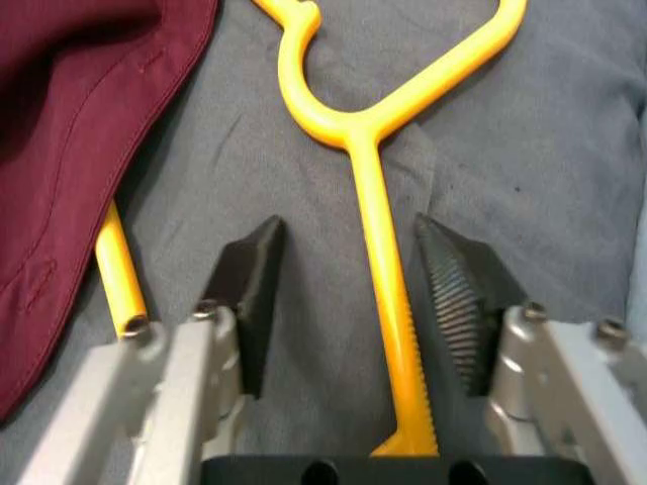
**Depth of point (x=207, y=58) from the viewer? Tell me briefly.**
Roughly 7 inches.

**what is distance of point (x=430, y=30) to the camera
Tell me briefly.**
The camera is 7 inches from point (x=430, y=30).

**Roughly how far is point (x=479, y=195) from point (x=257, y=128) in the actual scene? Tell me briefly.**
The distance is about 4 inches.

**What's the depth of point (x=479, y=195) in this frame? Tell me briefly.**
6 inches, roughly.

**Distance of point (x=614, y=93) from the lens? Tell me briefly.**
6 inches or so.

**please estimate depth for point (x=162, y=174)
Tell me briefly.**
It's 6 inches away.

